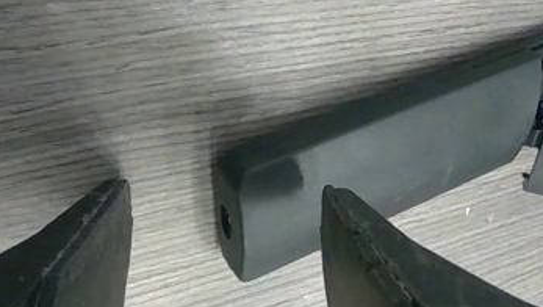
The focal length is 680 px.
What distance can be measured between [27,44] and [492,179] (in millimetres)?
162

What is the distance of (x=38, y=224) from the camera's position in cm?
14.3

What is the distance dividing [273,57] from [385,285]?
7.5 centimetres

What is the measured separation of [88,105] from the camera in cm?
13.4

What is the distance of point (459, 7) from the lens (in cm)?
17.4

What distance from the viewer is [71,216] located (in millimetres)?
117

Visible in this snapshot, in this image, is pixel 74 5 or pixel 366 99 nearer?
pixel 74 5

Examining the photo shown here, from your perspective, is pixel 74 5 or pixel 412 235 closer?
pixel 74 5

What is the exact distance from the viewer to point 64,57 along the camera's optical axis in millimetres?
125

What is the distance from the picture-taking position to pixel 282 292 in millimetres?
202

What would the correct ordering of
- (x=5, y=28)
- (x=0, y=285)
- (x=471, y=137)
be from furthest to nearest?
(x=471, y=137) → (x=5, y=28) → (x=0, y=285)

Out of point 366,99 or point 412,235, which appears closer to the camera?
point 366,99

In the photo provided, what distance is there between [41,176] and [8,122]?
0.050 ft

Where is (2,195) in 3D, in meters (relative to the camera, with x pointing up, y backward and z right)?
(-0.008, -0.135, -0.055)

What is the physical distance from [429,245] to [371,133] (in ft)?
0.26

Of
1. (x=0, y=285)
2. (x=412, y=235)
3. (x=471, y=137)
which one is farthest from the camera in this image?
(x=412, y=235)

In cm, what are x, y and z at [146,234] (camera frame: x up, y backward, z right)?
(-1.9, -16.1, -3.0)

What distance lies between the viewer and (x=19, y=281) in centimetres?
8.8

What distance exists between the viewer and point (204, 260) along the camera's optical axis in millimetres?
177

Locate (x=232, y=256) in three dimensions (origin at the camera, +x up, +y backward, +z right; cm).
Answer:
(-2.5, -16.8, -1.0)

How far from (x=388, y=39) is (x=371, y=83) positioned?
12 millimetres

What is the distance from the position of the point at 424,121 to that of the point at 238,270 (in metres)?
0.06

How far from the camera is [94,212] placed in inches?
4.71
